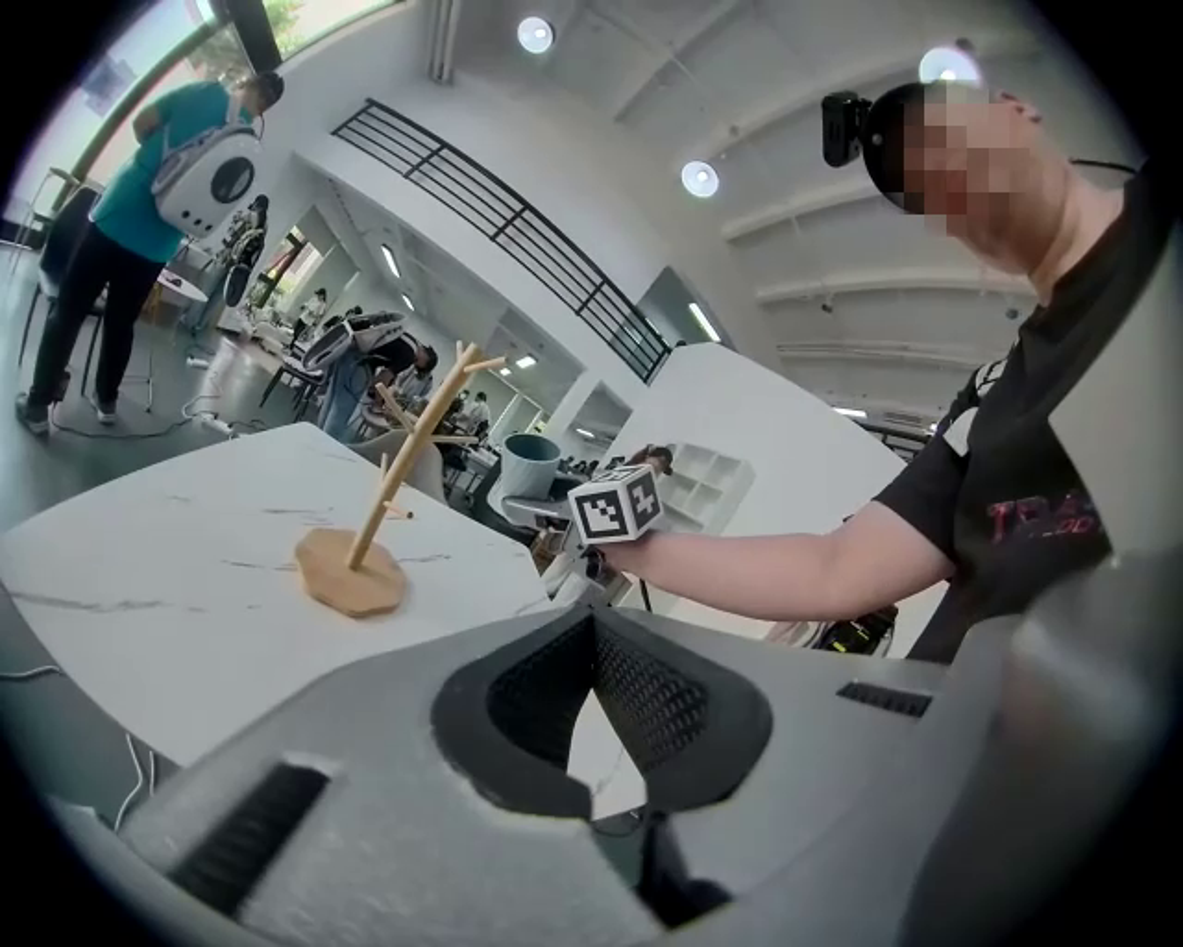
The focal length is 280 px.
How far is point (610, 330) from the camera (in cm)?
382.6
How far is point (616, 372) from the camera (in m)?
4.00
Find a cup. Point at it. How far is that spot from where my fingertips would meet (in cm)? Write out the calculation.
Where the fingertips would meet: pixel (610, 597), depth ≈ 11.0 cm
Cup: pixel (533, 463), depth ≈ 34.7 cm
Ahead = object depth - fingertip depth = 34.7 - 11.0 = 23.7 cm
Right of the fingertips ≈ -8.1 cm
Down from the fingertips ≈ -6.1 cm
Distance = √(ahead² + right² + down²) = √(23.7² + (-8.1)² + (-6.1)²) = 25.8 cm
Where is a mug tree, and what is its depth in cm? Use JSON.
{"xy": [411, 463], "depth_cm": 29.9}
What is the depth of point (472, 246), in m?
2.71
